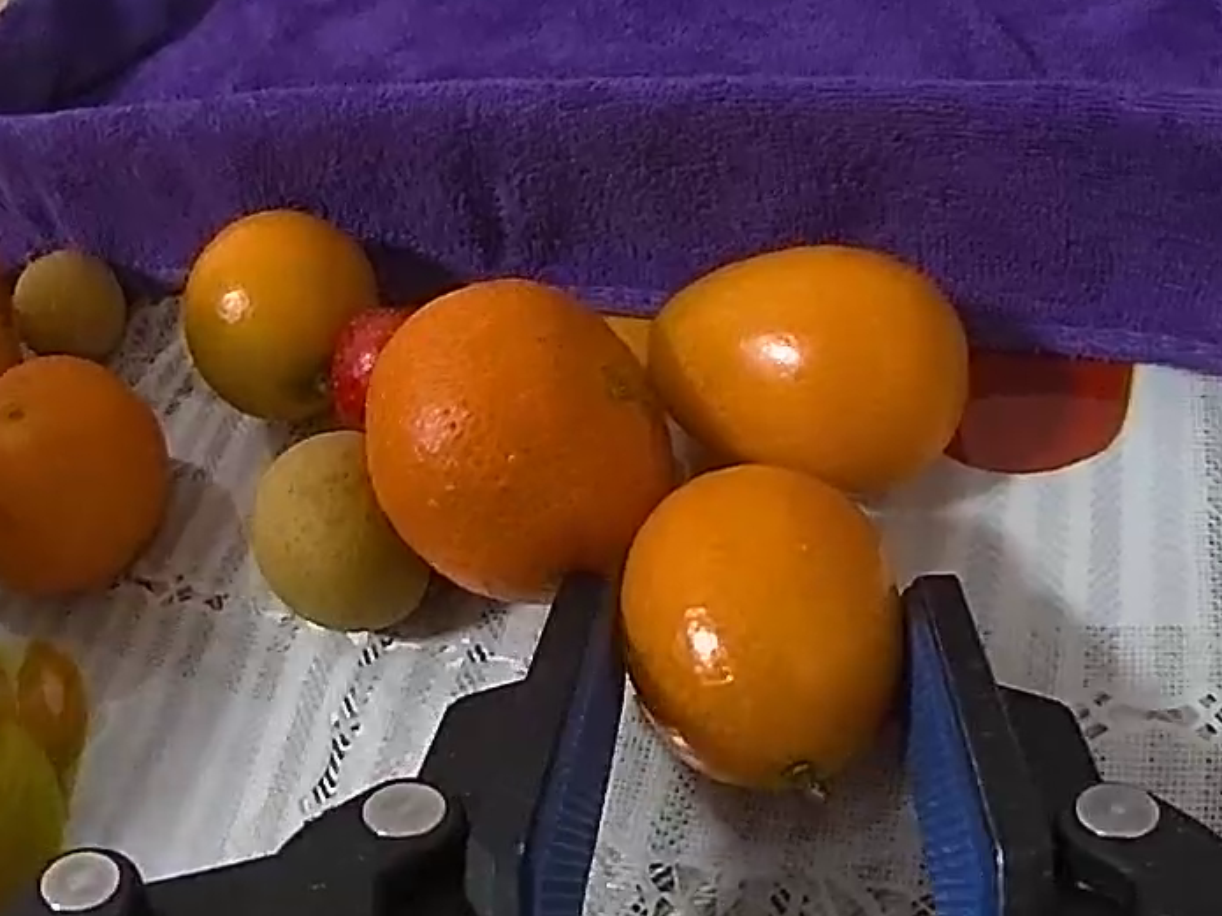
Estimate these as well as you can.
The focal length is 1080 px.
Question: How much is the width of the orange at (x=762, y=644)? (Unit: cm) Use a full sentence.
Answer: The span of the orange at (x=762, y=644) from edge to edge is 2.8cm.

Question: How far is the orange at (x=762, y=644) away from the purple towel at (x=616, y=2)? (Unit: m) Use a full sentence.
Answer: In the real scene, the orange at (x=762, y=644) and the purple towel at (x=616, y=2) are separated by 0.166m, point to point.

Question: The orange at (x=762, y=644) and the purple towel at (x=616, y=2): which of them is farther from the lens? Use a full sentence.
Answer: Between the orange at (x=762, y=644) and the purple towel at (x=616, y=2), the greater distance from the camera belongs to the purple towel.

